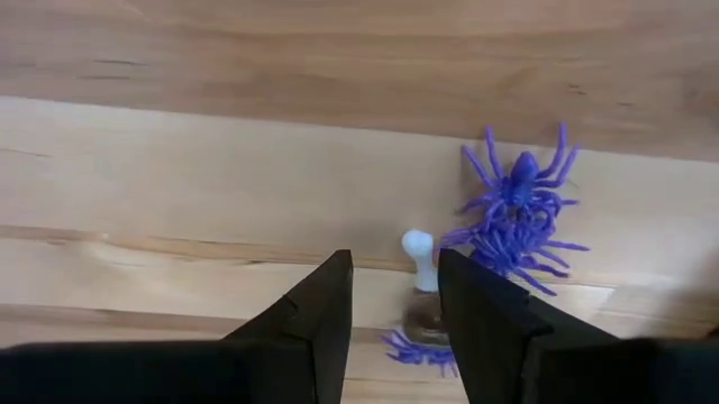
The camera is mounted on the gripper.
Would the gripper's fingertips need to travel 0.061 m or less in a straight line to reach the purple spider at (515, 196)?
Yes.
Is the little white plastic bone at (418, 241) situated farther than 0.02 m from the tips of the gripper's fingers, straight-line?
No.
